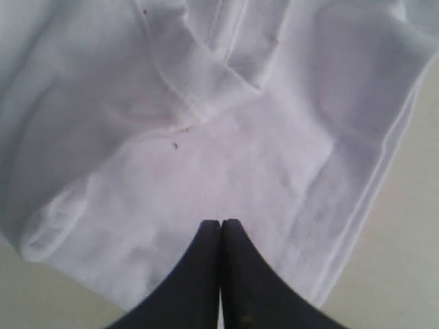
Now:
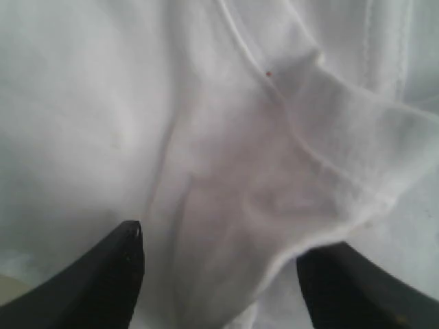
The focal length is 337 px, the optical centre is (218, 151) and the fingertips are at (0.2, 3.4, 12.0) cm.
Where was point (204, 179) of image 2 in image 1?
[67, 83]
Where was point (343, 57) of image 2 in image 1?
[200, 20]
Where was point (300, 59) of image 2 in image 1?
[170, 10]
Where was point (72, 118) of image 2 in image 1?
out of view
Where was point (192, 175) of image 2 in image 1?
[56, 77]
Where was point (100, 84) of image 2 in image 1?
out of view
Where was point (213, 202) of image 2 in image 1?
[71, 102]
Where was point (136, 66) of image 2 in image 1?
out of view
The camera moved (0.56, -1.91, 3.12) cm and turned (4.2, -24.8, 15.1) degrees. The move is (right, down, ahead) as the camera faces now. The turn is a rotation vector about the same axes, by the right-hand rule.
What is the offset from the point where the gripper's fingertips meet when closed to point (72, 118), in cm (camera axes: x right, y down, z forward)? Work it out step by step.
In image 1: out of view, so can't triangulate
Estimated depth ≈ 14.8 cm
Right of the camera = (x - centre x) × depth / focal length = (72 - 218) × 14.8 / 337 = -6.4 cm
Down from the camera = (y - centre y) × depth / focal length = (118 - 151) × 14.8 / 337 = -1.4 cm
From the fingertips = (right, down, depth) - fingertips = (-6.4, -1.4, 14.8) - (0.2, 3.4, 12.0) = (-6.6, -4.8, 2.8) cm
Between the fingers? no
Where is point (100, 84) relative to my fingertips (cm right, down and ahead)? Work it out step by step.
In image 1: out of view, so can't triangulate
Estimated depth ≈ 14.3 cm
Right of the camera = (x - centre x) × depth / focal length = (100 - 218) × 14.3 / 337 = -5.0 cm
Down from the camera = (y - centre y) × depth / focal length = (84 - 151) × 14.3 / 337 = -2.8 cm
From the fingertips = (right, down, depth) - fingertips = (-5.0, -2.8, 14.3) - (0.2, 3.4, 12.0) = (-5.2, -6.2, 2.3) cm
Between the fingers? no
